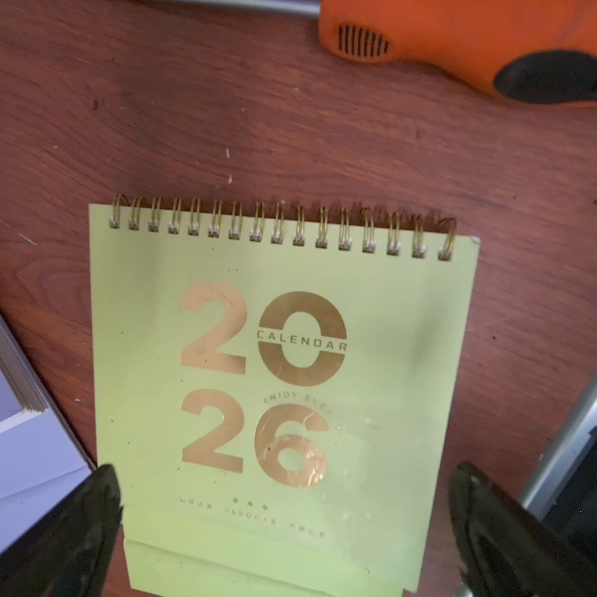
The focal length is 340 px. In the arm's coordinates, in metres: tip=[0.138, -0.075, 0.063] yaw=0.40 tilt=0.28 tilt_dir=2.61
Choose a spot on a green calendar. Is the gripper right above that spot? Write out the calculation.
Green calendar: pixel (281, 362)
Where the gripper would land: (309, 401)
Gap right in the picture ~ -0.011 m
Gap up in the picture ~ 0.015 m
Picture right, in the arm's axes = (cos(yaw), sin(yaw)) = (cos(0.40), sin(0.40)) = (0.921, 0.389)
Picture up, in the arm's axes = (-sin(yaw), cos(yaw)) = (-0.389, 0.921)
Move = gap right * picture right + gap up * picture up = -0.011 * (0.921, 0.389) + 0.015 * (-0.389, 0.921) = (-0.016, 0.010) m
Goal = tip + move = (0.138, -0.075) + (-0.016, 0.010) = (0.122, -0.065) m
Distance to move = sqrt((-0.016)**2 + 0.010**2) = 0.019 m
Lined up (within 0.02 m)? 0.019 < 0.02, so yes
